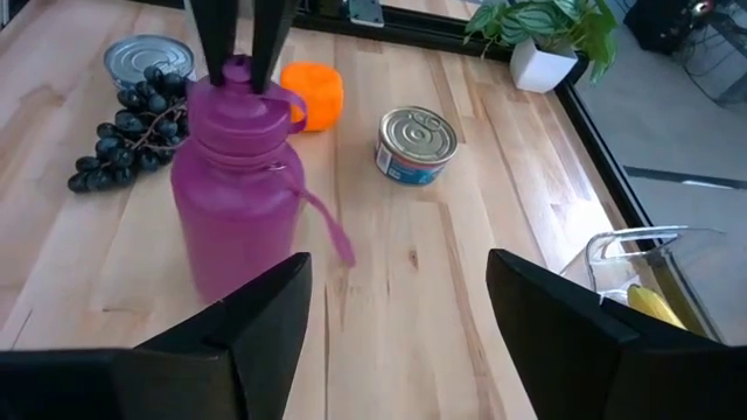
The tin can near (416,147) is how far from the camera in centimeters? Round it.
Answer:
39
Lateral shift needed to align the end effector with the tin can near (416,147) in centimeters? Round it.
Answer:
3 right
